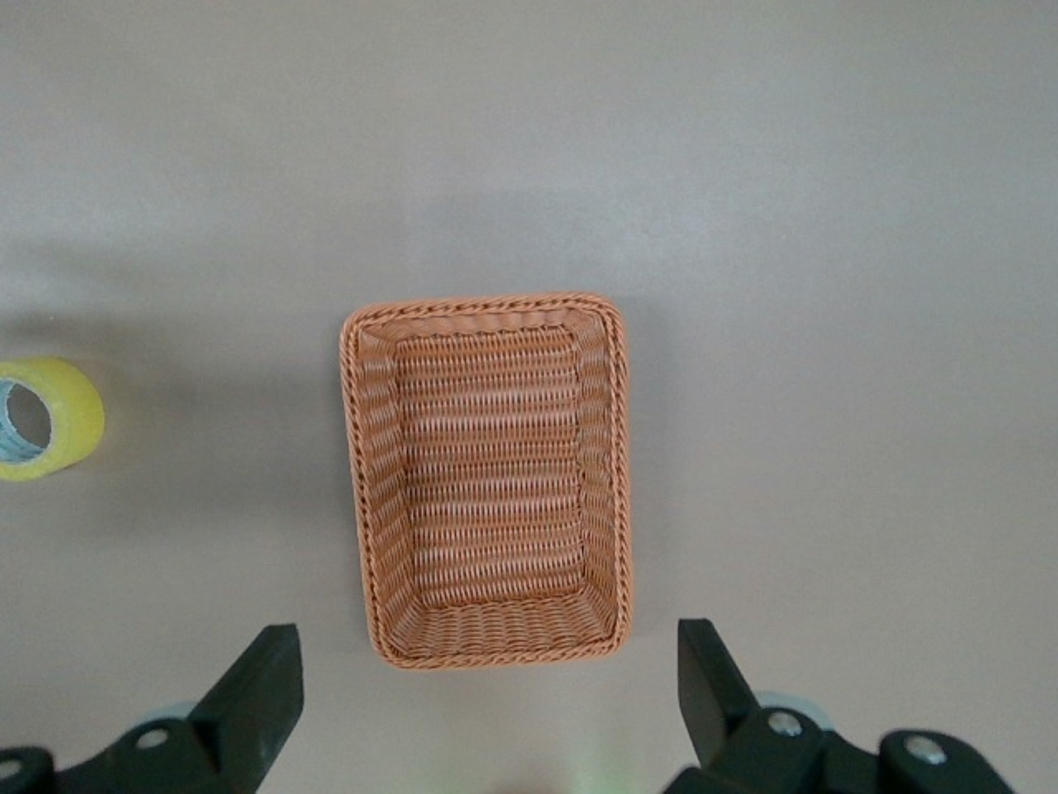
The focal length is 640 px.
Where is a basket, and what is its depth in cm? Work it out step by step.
Pixel: (486, 404)
Opposite edges: (479, 299), (504, 663)
Size in pixels = sqrt((504 - 479)^2 + (663 - 299)^2) = 365 px
Real size: about 33.9 cm
Distance from the camera = focal length * real size / size in pixels = 640 * 33.9 / 365 = 59.4 cm
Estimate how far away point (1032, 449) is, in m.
0.63
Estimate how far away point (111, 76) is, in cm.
56.0
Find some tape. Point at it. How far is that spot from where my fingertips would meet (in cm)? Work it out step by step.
Where the fingertips would meet: at (490, 632), depth: about 16.4 cm
Tape: at (68, 396), depth: about 57.5 cm
Ahead = object depth - fingertip depth = 57.5 - 16.4 = 41.1 cm
Right of the fingertips: about -41.0 cm
Down from the fingertips: about -6.3 cm
Total distance = sqrt(ahead^2 + right^2 + down^2) = sqrt(41.1^2 + (-41.0)^2 + (-6.3)^2) = 58.4 cm
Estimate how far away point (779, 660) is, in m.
0.67
